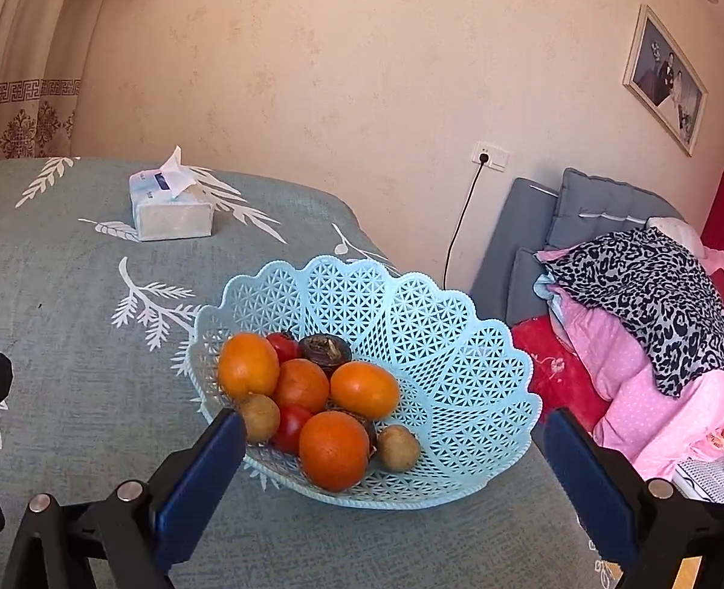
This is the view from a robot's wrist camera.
Report the point-to-point distance between the blue lattice basket @ (456, 395) and the dark fruit @ (325, 348). I need it in m. Just the number. -> 0.10
Tell me the distance between the camera and the blue lattice basket @ (456, 395). I need it in m. Just the number. -> 0.25
What's the depth to point (442, 120) (m)? Just the number. -> 1.24
How far is point (463, 120) beyond point (271, 357) as seen from the camera (m)? Just the number. -> 1.07
Depth check: which is nearer the camera, point (562, 275) or the dark fruit @ (325, 348)? -> dark fruit @ (325, 348)
Between point (604, 217) and point (263, 487), what's closest to the camera? -> point (263, 487)
From the camera, how far is point (416, 141) (m)? Just the number. -> 1.26
Length of the straight line joining point (263, 487) and point (271, 357) (m)? Just the number. -> 0.07
